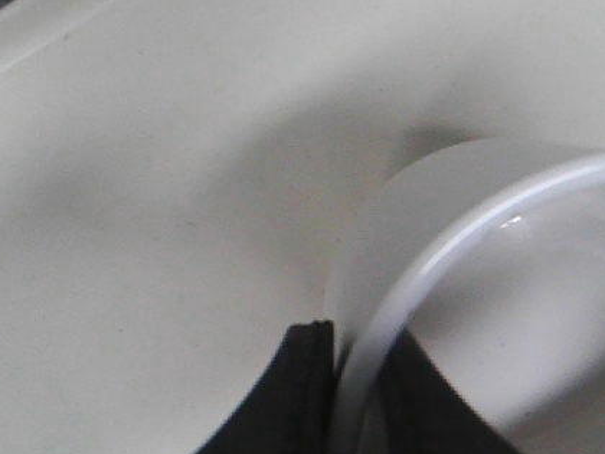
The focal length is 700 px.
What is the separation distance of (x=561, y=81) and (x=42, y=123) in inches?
5.92

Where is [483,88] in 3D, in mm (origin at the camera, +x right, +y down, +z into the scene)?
(54, -41, 208)

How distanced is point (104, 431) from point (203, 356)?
0.108 feet

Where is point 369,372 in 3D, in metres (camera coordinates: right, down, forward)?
(0.009, 0.020, 0.099)

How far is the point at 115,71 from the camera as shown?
201mm

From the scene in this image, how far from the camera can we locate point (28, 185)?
0.655 feet

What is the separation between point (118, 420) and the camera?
201 mm

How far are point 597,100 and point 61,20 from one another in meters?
0.157

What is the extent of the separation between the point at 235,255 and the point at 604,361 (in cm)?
10.5

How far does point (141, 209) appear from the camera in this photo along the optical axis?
202mm

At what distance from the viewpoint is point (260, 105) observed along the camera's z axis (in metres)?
0.204

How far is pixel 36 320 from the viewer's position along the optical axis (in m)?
0.200

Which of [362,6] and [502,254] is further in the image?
[362,6]

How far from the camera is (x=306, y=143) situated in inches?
8.06

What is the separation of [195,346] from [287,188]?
0.052m

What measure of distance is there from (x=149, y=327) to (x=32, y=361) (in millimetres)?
32

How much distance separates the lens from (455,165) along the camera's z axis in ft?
0.579

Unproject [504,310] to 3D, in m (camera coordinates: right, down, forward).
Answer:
(0.054, 0.022, 0.187)

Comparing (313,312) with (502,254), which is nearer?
(502,254)

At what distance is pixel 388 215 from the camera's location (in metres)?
0.178
